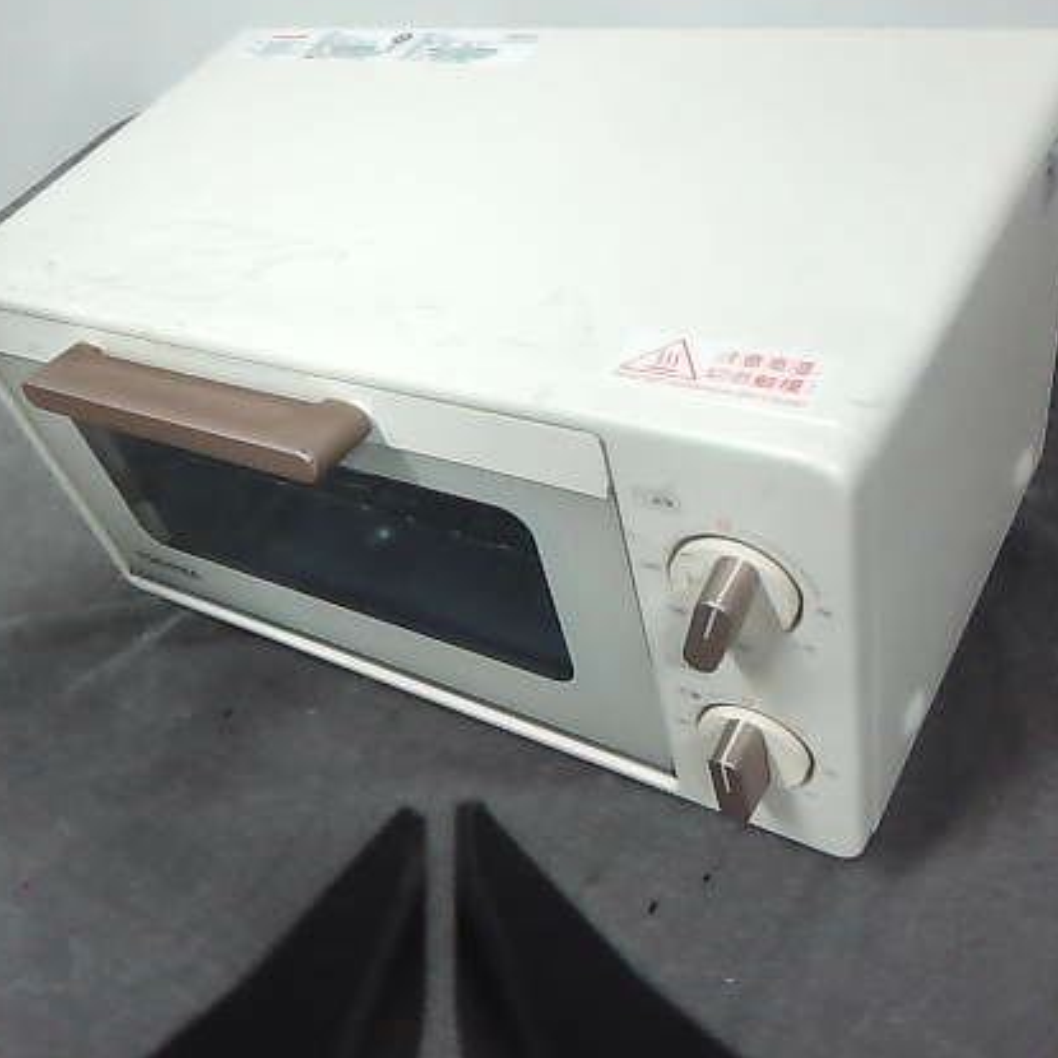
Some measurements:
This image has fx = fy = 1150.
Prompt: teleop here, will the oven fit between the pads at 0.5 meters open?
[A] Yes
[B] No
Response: [A] Yes

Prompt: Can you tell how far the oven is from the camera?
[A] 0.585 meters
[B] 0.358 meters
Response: [B] 0.358 meters

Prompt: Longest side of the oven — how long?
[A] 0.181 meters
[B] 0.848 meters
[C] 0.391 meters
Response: [C] 0.391 meters

